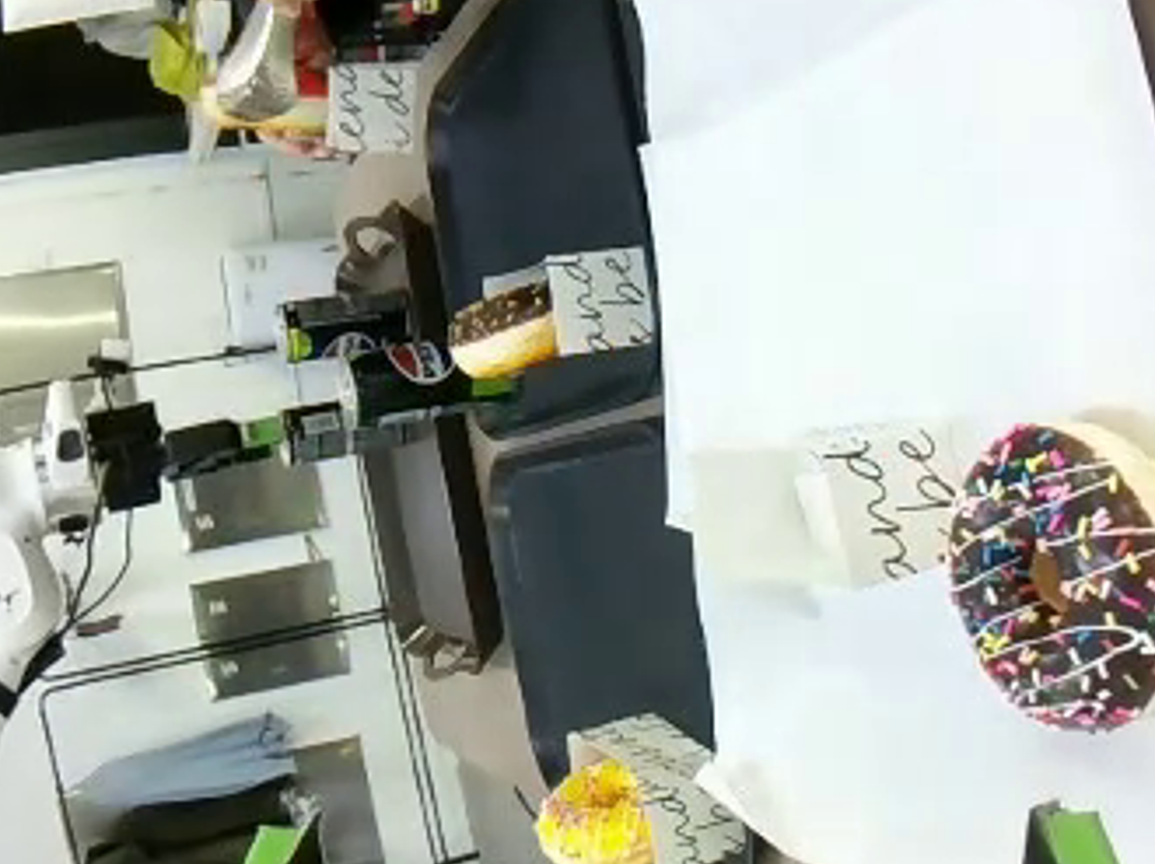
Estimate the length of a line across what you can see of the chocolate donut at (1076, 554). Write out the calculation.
Physical size ≈ 9.1 cm
Opposite edges: (1017, 428), (1139, 714)
Size in pixels = √((1139 - 1017)² + (714 - 428)²) = 311 px
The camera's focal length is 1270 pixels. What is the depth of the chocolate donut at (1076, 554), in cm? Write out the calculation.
Distance = focal length · physical size / size in pixels = 1270 · 9.1 / 311 = 37.2 cm
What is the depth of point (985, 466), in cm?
37.4
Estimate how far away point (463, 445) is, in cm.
99.7
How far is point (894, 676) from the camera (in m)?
0.467
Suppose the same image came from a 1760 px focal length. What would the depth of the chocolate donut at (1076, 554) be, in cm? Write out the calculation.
Distance = focal length · physical size / size in pixels = 1760 · 9.1 / 311 = 51.5 cm
